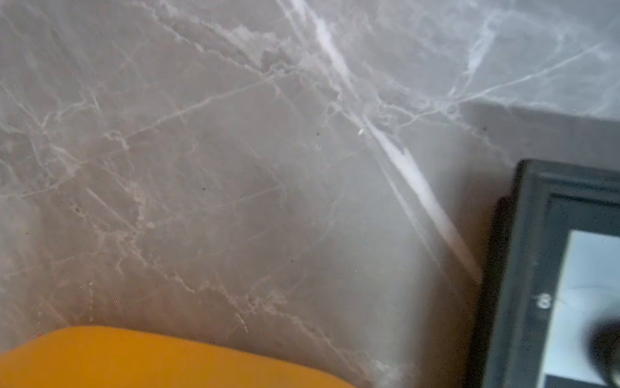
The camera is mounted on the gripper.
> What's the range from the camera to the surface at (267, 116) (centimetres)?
Somewhere near 11.2 centimeters.
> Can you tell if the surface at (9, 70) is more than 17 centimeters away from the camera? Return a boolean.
false
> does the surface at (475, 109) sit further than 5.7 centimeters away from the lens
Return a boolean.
true
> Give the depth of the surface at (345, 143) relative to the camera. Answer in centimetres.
11.5 centimeters.
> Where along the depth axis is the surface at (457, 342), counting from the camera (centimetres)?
Close to 11.7 centimeters.
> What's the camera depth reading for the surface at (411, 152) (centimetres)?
Its depth is about 11.7 centimeters.
